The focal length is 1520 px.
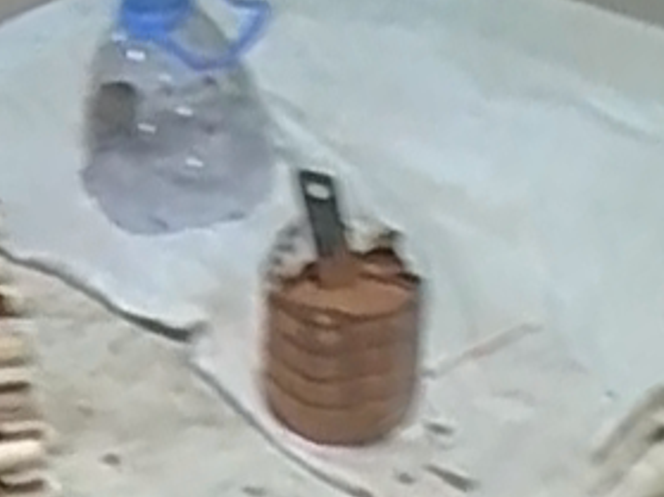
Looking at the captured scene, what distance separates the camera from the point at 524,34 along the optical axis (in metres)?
0.872

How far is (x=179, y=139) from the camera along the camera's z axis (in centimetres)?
77.8

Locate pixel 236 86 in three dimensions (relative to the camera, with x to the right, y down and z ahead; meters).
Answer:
(-0.050, -0.084, 0.796)

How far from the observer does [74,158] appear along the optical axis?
32.50 inches

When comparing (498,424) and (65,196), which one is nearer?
(498,424)

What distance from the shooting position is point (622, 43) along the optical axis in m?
0.854

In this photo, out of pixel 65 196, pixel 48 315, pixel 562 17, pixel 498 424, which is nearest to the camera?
pixel 498 424

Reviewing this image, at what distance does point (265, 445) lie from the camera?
24.88 inches

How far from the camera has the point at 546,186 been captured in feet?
2.455

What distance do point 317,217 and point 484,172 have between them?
15.9 cm

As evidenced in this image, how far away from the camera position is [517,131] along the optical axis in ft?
2.596

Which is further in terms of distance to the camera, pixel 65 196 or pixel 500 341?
pixel 65 196

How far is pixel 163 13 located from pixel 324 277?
17.4cm

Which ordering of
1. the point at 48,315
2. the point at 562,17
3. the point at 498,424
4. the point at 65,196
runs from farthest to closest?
the point at 562,17
the point at 65,196
the point at 48,315
the point at 498,424

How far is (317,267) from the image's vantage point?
643 millimetres

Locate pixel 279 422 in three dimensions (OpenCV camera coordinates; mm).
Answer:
(-22, 73, 641)

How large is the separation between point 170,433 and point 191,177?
0.164 meters

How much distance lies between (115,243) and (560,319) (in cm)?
22.7

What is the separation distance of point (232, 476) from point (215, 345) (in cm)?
7.8

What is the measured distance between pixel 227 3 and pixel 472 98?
15.0cm

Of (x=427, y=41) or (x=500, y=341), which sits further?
(x=427, y=41)

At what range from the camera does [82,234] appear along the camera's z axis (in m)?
0.780

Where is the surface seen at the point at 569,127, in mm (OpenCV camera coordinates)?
(120, -61, 789)
